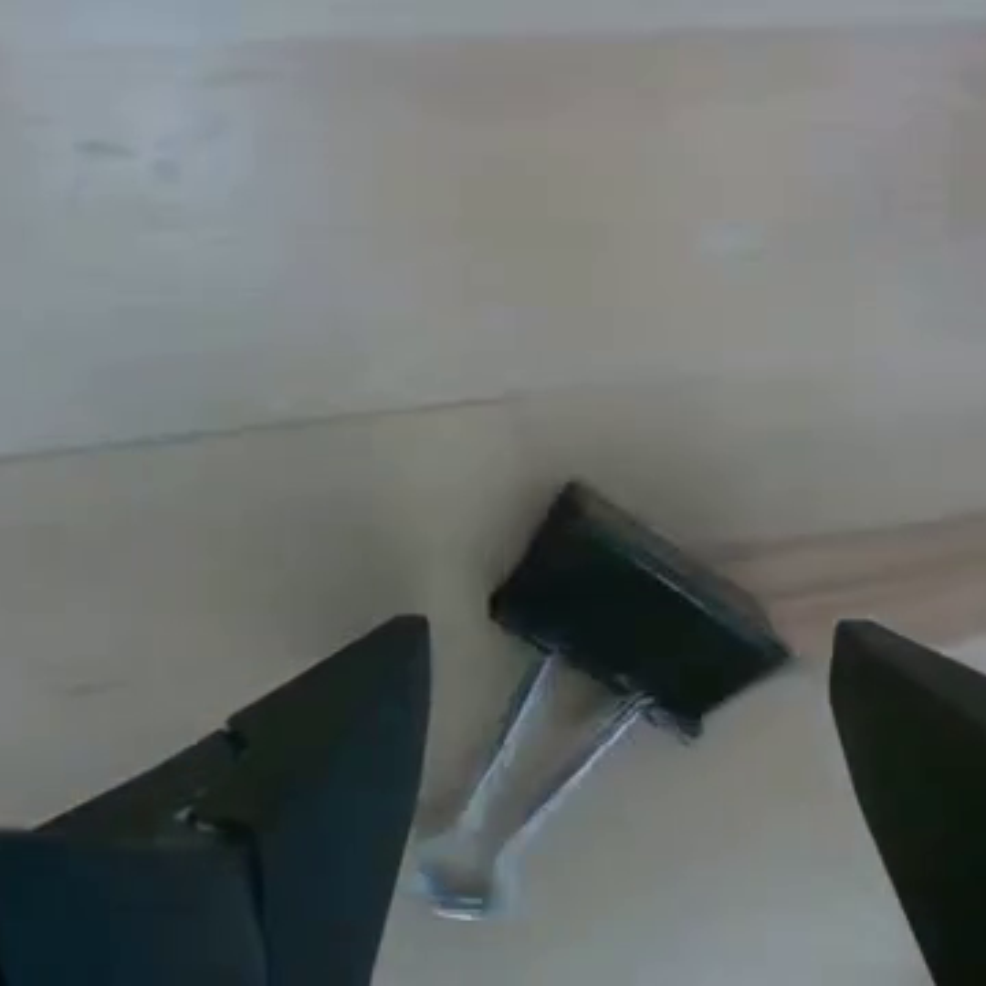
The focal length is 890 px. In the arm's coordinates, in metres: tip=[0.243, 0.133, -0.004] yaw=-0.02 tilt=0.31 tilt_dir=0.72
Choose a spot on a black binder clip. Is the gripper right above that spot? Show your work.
Black binder clip: at (631, 645)
Going straight down, the gripper lands at: (625, 638)
Offset right in the image ≈ 0.001 m
Offset up in the image ≈ -0.001 m
Image right, in the arm's axes = (cos(yaw), sin(yaw)) = (cos(-0.02), sin(-0.02)) = (1.000, -0.020)
Image up, in the arm's axes = (-sin(yaw), cos(yaw)) = (0.020, 1.000)
Move = offset right × image right + offset up × image up = 0.001 × (1.000, -0.020) + (-0.001) × (0.020, 1.000) = (0.001, -0.001) m
New position = tip + move = (0.243, 0.133) + (0.001, -0.001) = (0.244, 0.132) m
Length of the move = √(0.001² + (-0.001)²) = 0.001 m
Lined up (within 0.02 m)? 0.001 < 0.02, so yes
